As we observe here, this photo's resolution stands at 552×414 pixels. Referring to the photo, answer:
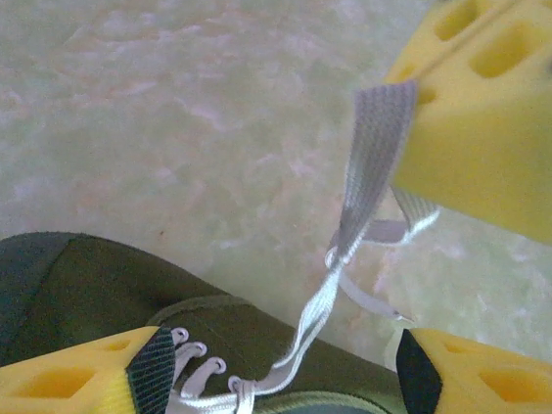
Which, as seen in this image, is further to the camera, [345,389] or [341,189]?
[341,189]

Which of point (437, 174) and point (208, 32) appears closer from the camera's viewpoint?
point (437, 174)

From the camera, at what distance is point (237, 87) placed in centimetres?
29.8

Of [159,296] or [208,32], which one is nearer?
[159,296]

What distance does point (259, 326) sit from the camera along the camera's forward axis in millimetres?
192

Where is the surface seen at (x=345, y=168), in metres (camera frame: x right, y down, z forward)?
(0.054, -0.030, 0.298)

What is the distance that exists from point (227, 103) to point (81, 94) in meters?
0.10

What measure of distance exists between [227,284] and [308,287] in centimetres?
5.4

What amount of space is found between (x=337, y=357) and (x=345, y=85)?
0.23 meters

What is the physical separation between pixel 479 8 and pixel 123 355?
9.7 cm

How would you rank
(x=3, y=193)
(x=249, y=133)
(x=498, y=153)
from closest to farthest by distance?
(x=498, y=153) < (x=3, y=193) < (x=249, y=133)

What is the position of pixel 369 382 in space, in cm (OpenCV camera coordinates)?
(4.6, 8.7, 18.9)

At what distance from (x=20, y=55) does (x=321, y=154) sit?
22.1cm

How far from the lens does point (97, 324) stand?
177mm

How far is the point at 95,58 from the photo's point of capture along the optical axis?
0.899 ft

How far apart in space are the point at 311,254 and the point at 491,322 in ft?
0.48

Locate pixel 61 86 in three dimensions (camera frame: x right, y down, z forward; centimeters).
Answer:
(-14.5, -8.1, 25.9)

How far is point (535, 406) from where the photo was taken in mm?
58

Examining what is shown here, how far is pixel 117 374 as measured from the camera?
68 mm

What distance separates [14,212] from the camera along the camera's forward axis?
0.22m

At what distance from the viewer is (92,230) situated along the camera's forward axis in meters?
0.23

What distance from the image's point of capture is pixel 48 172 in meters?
0.24

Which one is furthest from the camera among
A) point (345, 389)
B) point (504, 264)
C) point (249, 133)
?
point (504, 264)
